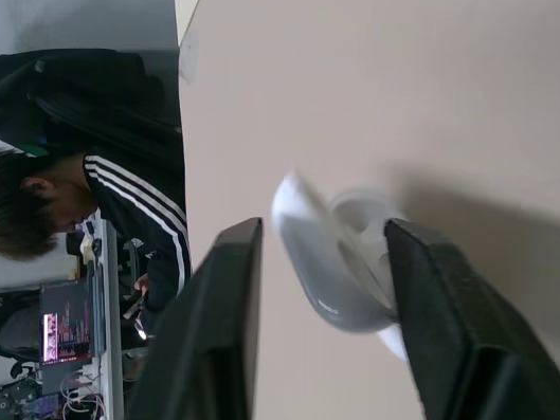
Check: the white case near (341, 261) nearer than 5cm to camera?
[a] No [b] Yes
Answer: [a]
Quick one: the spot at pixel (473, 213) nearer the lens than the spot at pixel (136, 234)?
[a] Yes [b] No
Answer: [a]
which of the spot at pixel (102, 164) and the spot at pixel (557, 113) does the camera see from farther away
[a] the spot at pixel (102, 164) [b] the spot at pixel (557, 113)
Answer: [a]
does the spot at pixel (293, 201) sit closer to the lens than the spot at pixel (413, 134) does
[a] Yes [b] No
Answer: [a]
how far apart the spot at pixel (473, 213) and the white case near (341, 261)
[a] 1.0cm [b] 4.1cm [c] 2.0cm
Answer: [b]
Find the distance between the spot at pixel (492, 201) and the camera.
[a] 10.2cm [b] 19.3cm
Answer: [a]
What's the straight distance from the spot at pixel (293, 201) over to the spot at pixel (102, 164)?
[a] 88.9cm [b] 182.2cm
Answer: [a]
